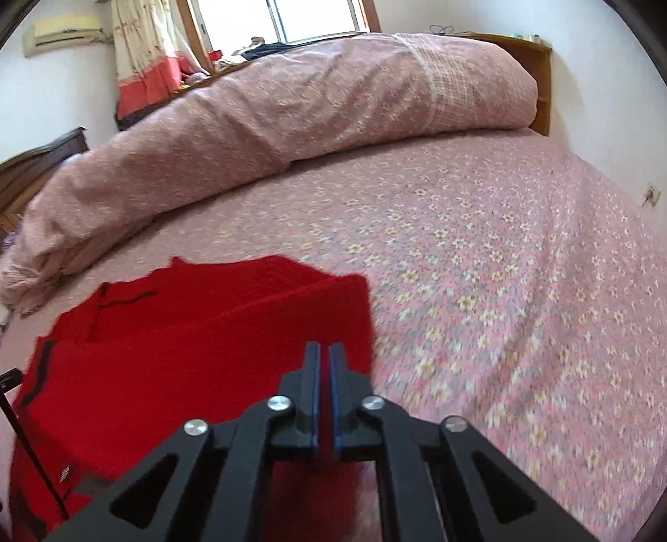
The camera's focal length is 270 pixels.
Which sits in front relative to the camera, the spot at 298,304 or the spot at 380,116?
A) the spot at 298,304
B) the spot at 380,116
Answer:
A)
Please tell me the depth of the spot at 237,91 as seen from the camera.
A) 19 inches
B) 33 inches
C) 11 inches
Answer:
C)
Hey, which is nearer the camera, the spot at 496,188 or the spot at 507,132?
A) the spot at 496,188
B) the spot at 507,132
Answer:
A)
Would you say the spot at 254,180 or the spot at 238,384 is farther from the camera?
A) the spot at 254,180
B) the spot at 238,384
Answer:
A)
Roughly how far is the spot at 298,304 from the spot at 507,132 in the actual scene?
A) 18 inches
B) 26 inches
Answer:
A)
